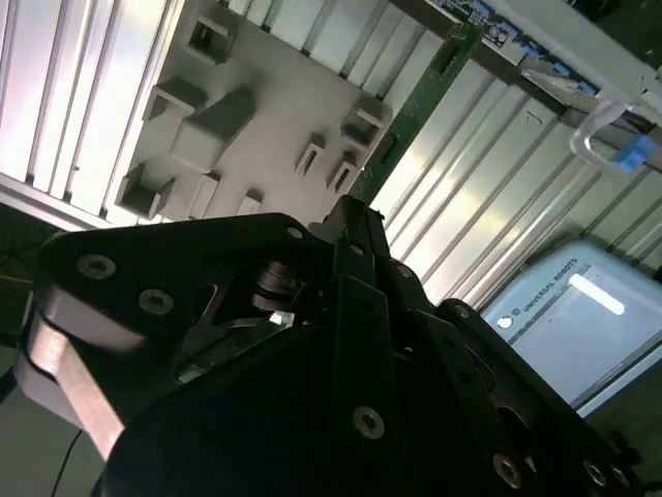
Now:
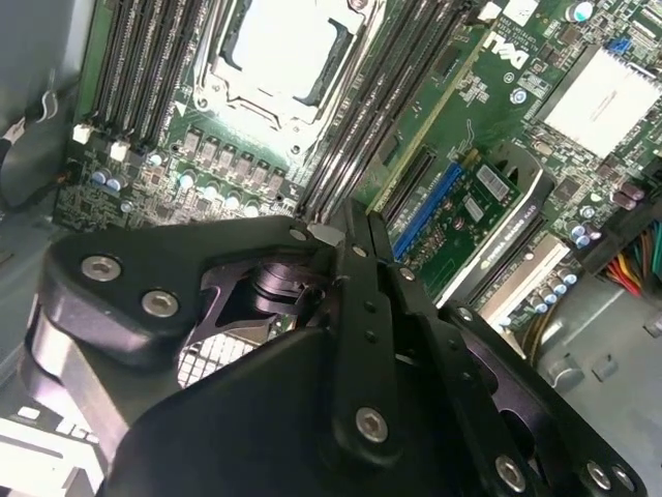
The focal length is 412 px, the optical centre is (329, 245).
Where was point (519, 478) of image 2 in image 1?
on the gripper
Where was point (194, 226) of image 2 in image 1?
on the gripper
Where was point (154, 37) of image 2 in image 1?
out of view
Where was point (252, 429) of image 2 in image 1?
on the gripper
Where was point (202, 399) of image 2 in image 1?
on the gripper
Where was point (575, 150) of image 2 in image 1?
out of view
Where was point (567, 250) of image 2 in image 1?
out of view
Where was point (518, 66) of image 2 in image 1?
out of view
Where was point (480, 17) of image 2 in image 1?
out of view
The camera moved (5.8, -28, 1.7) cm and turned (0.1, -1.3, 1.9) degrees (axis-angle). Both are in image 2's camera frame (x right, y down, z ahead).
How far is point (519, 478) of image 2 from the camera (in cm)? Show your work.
In image 1: it moves with the camera, so can't triangulate
Estimated depth ~ 6.6 cm
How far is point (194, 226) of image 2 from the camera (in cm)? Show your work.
In image 1: it moves with the camera, so can't triangulate
Estimated depth ~ 9.8 cm
